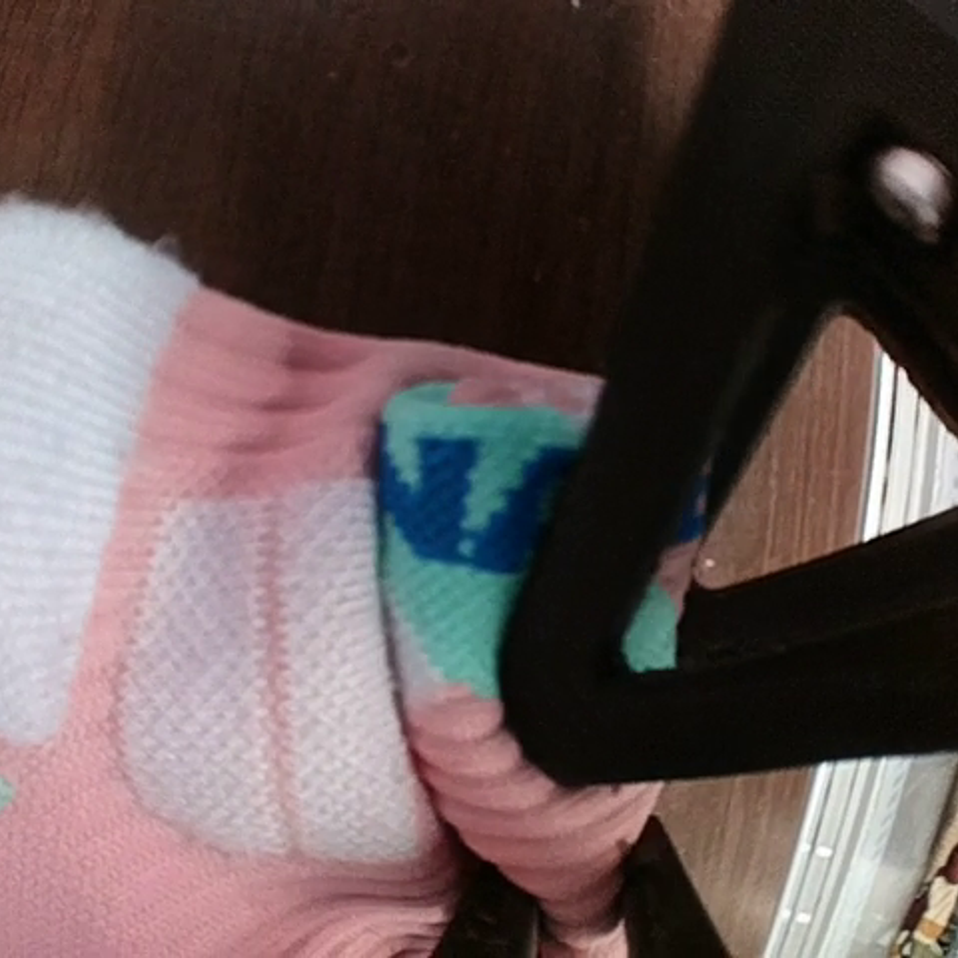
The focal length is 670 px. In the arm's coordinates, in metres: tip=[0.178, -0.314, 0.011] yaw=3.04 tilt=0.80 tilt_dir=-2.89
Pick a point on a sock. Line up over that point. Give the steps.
Sock: pixel (224, 537)
Spot straight below the gripper: (530, 815)
Gap right in the image ≈ -0.042 m
Gap up in the image ≈ 0.053 m
Image right, in the arm's axes = (cos(yaw), sin(yaw)) = (cos(3.04), sin(3.04)) = (-0.995, 0.101)
Image up, in the arm's axes = (-sin(yaw), cos(yaw)) = (-0.101, -0.995)
Move = gap right × image right + gap up × image up = -0.042 × (-0.995, 0.101) + 0.053 × (-0.101, -0.995) = (0.036, -0.057) m
Target = tip + move = (0.178, -0.314) + (0.036, -0.057) = (0.214, -0.371) m
Length of the move = √(0.036² + (-0.057)²) = 0.067 m
Lined up before the move (within 0.02 m)? 0.067 ≥ 0.02, so no
